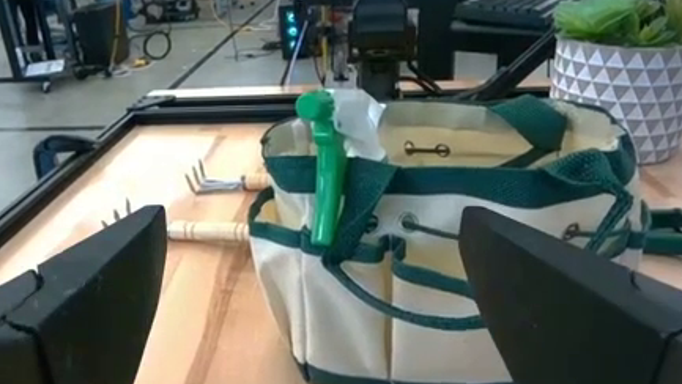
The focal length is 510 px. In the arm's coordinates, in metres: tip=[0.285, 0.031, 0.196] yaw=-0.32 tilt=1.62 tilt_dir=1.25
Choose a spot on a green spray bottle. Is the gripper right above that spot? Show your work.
Green spray bottle: at (328, 178)
Spot straight below the gripper: below the image
Gap right in the image ≈ 0.015 m
Gap up in the image ≈ 0.139 m
Image right, in the arm's axes = (cos(yaw), sin(yaw)) = (cos(-0.32), sin(-0.32)) = (0.949, -0.315)
Image up, in the arm's axes = (-sin(yaw), cos(yaw)) = (0.315, 0.949)
Move = gap right × image right + gap up × image up = 0.015 × (0.949, -0.315) + 0.139 × (0.315, 0.949) = (0.058, 0.127) m
New position = tip + move = (0.285, 0.031) + (0.058, 0.127) = (0.343, 0.158) m
Distance to move = √(0.058² + 0.127²) = 0.140 m
Lined up (within 0.02 m)? 0.140 ≥ 0.02, so no
